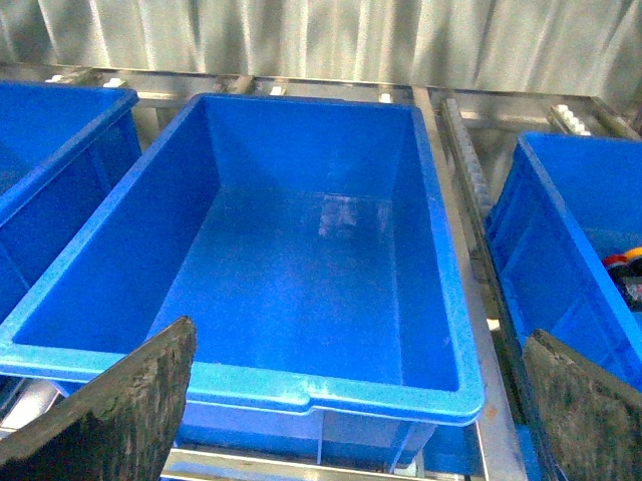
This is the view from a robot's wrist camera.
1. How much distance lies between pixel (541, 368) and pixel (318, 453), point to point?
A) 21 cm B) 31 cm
B
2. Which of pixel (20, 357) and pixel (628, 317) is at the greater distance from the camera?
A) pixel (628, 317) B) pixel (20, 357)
A
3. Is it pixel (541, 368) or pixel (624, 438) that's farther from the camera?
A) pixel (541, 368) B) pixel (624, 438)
A
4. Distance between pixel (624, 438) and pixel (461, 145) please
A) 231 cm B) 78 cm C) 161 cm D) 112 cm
B
